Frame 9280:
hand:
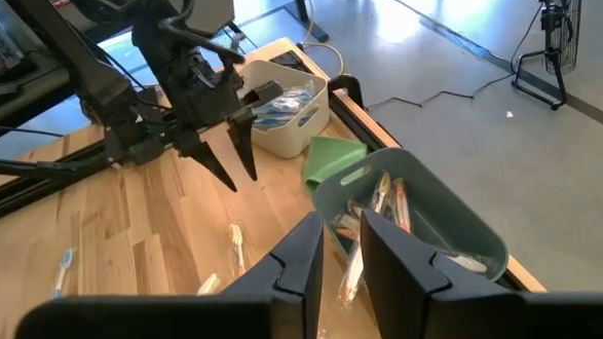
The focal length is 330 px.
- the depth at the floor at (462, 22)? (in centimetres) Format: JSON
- {"result_cm": 217}
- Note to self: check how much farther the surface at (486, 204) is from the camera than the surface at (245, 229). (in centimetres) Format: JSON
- {"result_cm": 82}
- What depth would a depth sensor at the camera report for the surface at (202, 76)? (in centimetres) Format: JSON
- {"result_cm": 35}
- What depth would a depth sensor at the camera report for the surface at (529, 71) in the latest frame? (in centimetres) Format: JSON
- {"result_cm": 172}
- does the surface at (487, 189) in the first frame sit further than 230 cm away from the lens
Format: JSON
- {"result": false}
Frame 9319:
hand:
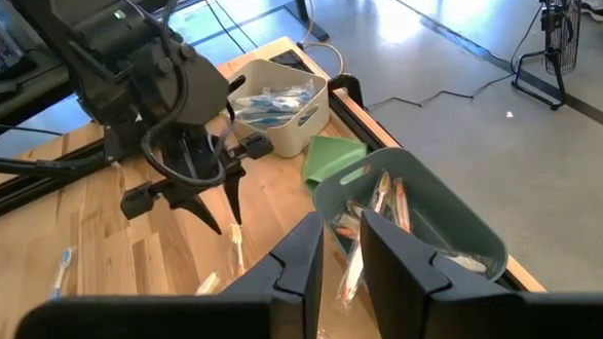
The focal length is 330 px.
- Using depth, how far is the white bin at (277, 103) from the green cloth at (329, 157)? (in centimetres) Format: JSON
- {"result_cm": 13}
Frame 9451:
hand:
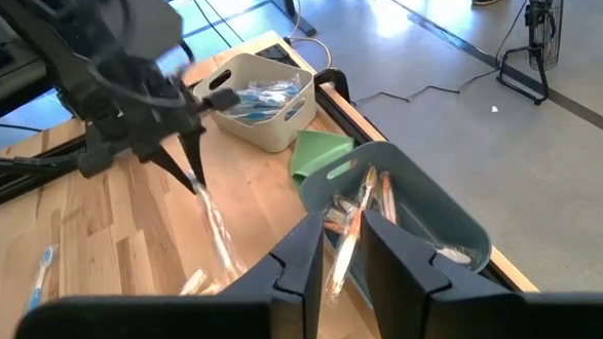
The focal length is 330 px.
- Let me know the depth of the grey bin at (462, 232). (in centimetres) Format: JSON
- {"result_cm": 36}
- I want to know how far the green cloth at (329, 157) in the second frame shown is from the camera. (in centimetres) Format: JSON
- {"result_cm": 54}
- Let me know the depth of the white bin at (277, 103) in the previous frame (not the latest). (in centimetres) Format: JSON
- {"result_cm": 56}
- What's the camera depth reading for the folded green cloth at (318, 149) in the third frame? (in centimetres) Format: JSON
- {"result_cm": 54}
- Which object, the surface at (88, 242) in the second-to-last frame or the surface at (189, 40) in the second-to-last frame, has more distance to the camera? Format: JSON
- {"result": "surface at (189, 40) in the second-to-last frame"}
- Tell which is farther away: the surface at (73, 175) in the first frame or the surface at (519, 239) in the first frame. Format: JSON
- {"result": "surface at (519, 239) in the first frame"}
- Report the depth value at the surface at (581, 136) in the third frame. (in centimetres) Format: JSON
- {"result_cm": 143}
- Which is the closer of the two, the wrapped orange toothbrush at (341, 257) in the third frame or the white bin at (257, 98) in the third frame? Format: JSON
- {"result": "wrapped orange toothbrush"}
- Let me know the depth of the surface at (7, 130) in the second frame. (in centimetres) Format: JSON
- {"result_cm": 81}
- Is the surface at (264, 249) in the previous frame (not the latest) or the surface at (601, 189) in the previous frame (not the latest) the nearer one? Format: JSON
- {"result": "surface at (264, 249) in the previous frame (not the latest)"}
